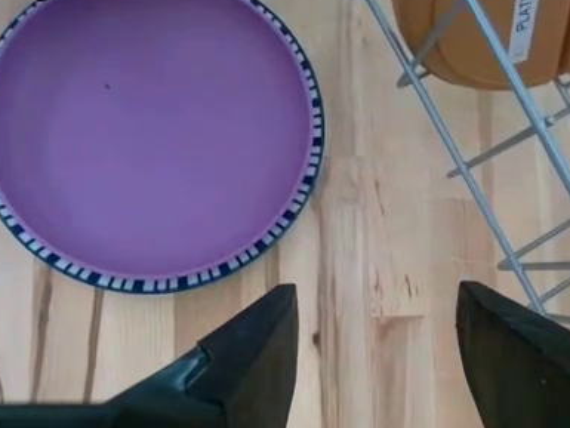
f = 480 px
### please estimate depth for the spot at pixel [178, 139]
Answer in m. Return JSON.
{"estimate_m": 0.330}

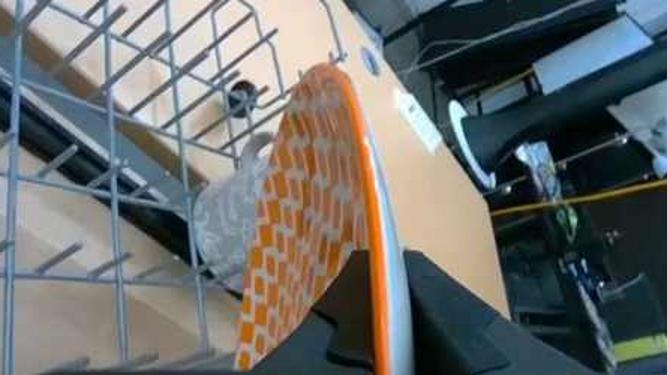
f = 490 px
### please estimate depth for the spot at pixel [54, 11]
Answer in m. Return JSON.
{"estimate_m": 0.394}

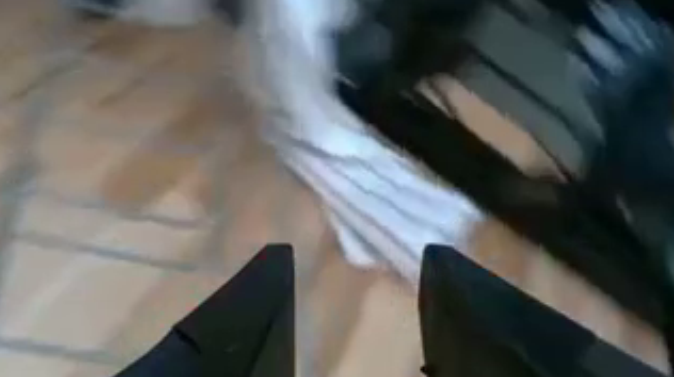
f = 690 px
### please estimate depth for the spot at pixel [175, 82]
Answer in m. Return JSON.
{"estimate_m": 0.581}

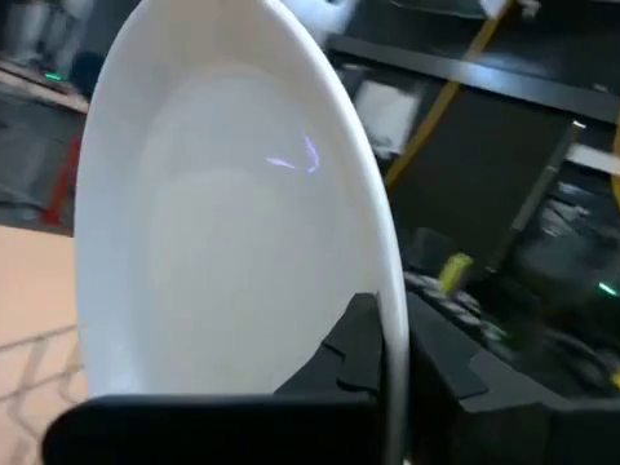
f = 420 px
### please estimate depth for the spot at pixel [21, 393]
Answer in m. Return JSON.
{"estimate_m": 0.603}

